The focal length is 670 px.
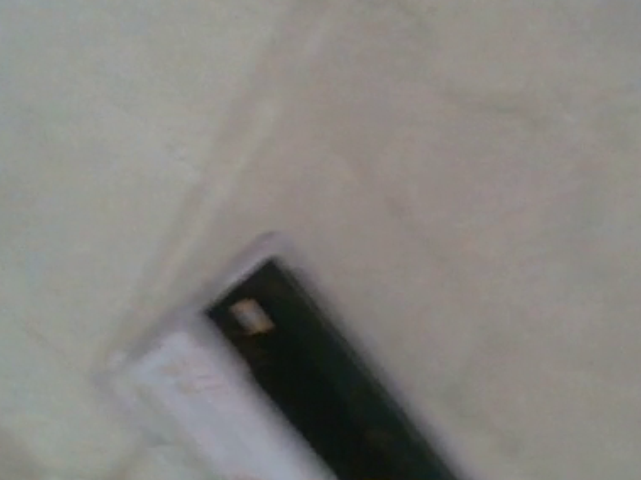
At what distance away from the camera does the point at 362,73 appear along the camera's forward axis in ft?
0.82

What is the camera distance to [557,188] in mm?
254

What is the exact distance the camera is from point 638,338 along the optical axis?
0.832 feet

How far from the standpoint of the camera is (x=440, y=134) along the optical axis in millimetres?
250

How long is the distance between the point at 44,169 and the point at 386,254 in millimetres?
126

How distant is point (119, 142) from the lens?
23.9cm

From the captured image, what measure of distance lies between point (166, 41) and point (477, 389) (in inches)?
6.74

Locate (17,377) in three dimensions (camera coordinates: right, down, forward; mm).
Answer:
(-106, 48, 231)

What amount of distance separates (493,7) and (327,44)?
0.216 ft

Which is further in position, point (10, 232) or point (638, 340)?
point (638, 340)

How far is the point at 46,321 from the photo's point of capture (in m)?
0.23

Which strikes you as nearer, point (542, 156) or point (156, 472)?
point (156, 472)

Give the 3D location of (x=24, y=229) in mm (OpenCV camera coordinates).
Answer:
(-104, -4, 234)

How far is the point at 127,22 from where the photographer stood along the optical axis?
0.24m

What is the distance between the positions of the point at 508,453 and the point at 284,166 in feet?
0.45

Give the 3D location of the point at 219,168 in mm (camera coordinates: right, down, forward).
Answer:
(-37, -26, 242)

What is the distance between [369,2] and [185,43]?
7.0 centimetres

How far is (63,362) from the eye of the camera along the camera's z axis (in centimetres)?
23.2

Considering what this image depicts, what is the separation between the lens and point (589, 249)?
254mm

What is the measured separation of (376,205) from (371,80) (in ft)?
0.15
